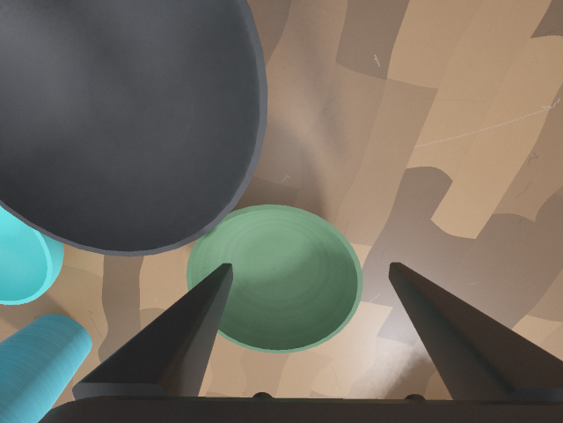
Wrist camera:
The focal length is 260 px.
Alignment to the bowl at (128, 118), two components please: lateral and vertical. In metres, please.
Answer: 0.105 left / 0.078 up
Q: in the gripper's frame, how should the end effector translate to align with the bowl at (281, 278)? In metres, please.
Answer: 0.017 left / 0.028 down
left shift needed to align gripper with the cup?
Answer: Yep.
